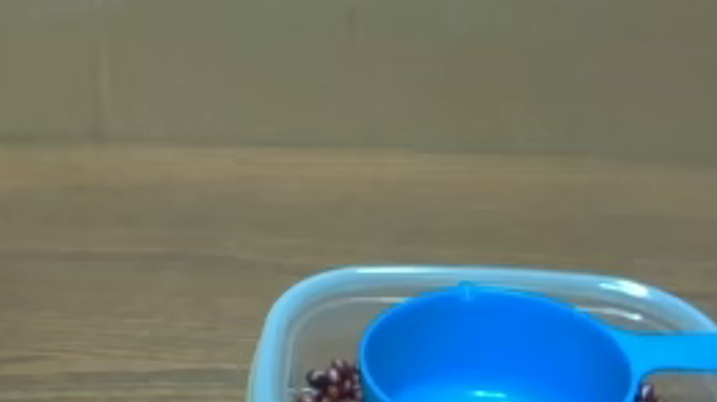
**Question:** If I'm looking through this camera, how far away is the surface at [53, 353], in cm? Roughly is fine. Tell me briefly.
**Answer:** The depth of the surface at [53, 353] is 41 centimeters.

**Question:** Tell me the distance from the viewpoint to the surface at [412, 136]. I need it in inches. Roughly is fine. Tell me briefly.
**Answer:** The surface at [412, 136] lies at roughly 25 inches from the camera.

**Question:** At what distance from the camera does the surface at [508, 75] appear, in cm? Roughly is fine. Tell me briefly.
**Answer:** The camera sees the surface at [508, 75] at a depth of 62 centimeters.

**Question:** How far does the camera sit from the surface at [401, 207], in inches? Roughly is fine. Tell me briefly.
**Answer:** From the viewpoint of this photo, the surface at [401, 207] is 22 inches away.

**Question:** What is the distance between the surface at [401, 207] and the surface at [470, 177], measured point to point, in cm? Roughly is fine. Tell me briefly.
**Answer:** The distance of the surface at [401, 207] from the surface at [470, 177] is about 7 centimeters.

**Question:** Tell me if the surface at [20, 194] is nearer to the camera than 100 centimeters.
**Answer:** Yes

